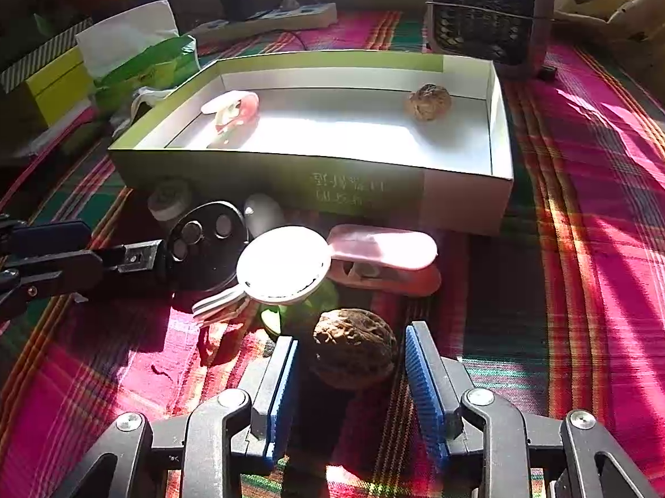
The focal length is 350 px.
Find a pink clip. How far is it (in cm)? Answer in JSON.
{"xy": [380, 259], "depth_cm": 12.9}
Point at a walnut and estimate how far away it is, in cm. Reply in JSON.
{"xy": [355, 348], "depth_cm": 10.5}
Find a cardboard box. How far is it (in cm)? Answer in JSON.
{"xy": [336, 141], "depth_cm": 21.8}
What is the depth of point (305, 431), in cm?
11.0
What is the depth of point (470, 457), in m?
0.06
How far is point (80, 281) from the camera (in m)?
0.13
